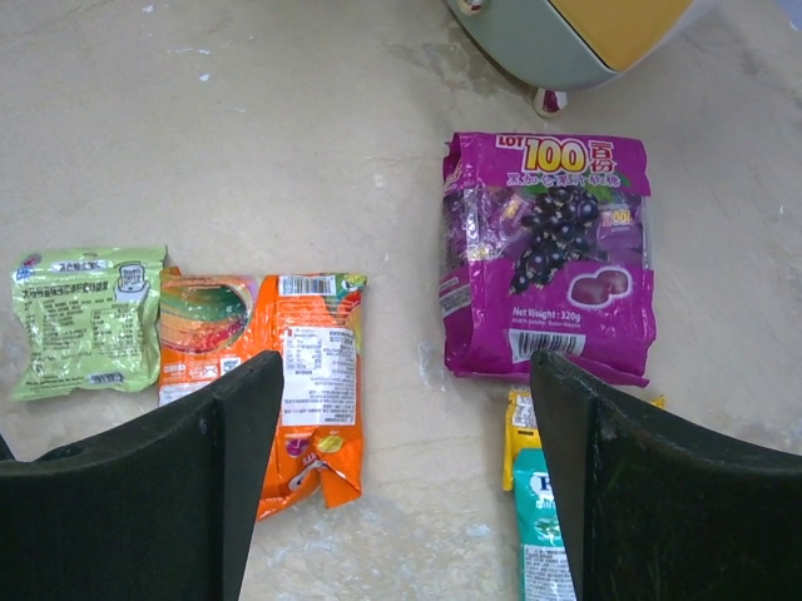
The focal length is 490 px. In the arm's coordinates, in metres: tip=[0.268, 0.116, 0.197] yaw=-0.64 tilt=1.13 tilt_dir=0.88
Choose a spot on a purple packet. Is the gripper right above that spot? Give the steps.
Purple packet: pixel (546, 269)
Where the gripper would land: (377, 394)
Gap right in the image ≈ 0.101 m
Gap up in the image ≈ 0.073 m
Image right, in the arm's axes = (cos(yaw), sin(yaw)) = (cos(-0.64), sin(-0.64)) = (0.802, -0.597)
Image up, in the arm's axes = (-sin(yaw), cos(yaw)) = (0.597, 0.802)
Move = gap right × image right + gap up × image up = 0.101 × (0.802, -0.597) + 0.073 × (0.597, 0.802) = (0.125, -0.002) m
New position = tip + move = (0.268, 0.116) + (0.125, -0.002) = (0.393, 0.114) m
Length of the move = √(0.125² + (-0.002)²) = 0.125 m
Lined up (within 0.02 m)? 0.125 ≥ 0.02, so no
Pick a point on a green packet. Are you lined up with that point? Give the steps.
Green packet: pixel (84, 301)
Where the gripper would land: (377, 394)
Gap right in the image ≈ -0.187 m
Gap up in the image ≈ 0.055 m
Image right, in the arm's axes = (cos(yaw), sin(yaw)) = (cos(-0.64), sin(-0.64)) = (0.802, -0.597)
Image up, in the arm's axes = (-sin(yaw), cos(yaw)) = (0.597, 0.802)
Move = gap right × image right + gap up × image up = -0.187 × (0.802, -0.597) + 0.055 × (0.597, 0.802) = (-0.117, 0.156) m
New position = tip + move = (0.268, 0.116) + (-0.117, 0.156) = (0.151, 0.272) m
Length of the move = √((-0.117)² + 0.156²) = 0.195 m
Lined up (within 0.02 m)? 0.195 ≥ 0.02, so no
